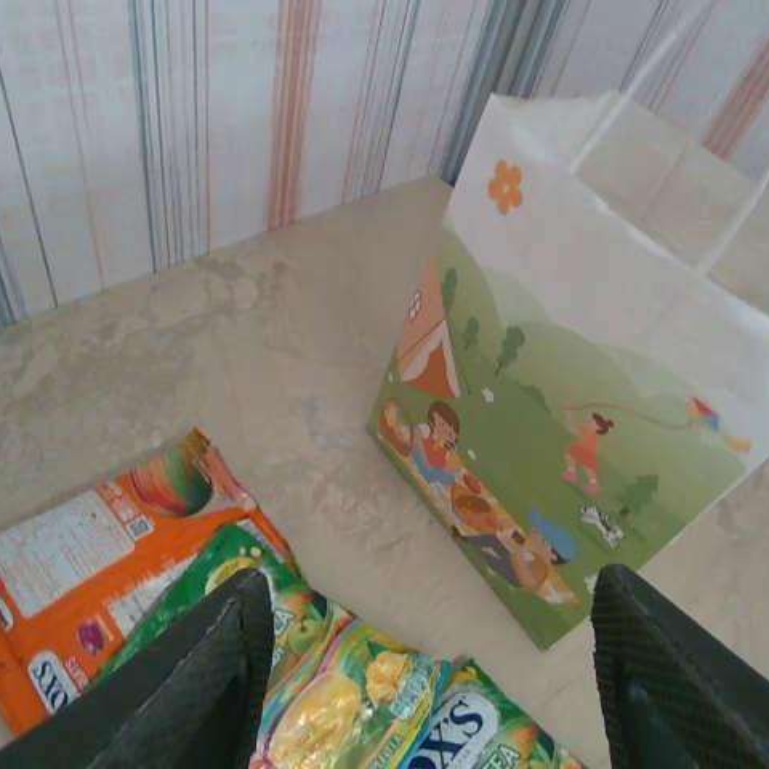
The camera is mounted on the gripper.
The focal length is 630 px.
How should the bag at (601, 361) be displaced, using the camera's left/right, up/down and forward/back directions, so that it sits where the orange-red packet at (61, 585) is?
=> left: 11.0 inches / down: 4.7 inches / forward: 1.8 inches
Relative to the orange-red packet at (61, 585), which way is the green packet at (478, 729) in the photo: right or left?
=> right
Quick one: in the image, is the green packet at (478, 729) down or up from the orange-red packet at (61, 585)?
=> down
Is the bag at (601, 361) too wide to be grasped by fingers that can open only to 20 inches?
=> no
